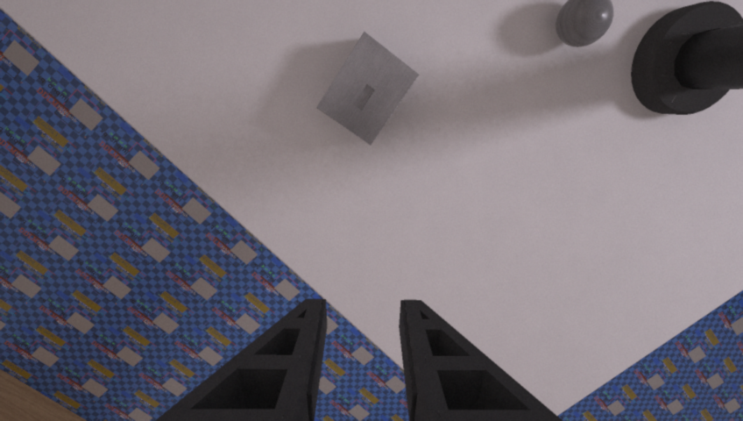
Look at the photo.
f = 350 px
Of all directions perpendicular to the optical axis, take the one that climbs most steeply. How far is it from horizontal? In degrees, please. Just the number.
19
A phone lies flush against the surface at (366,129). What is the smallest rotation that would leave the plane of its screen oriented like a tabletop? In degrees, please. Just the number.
0
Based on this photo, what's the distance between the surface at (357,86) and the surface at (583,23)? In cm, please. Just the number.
17.7
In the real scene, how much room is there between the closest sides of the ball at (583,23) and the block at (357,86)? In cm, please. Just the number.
12.0
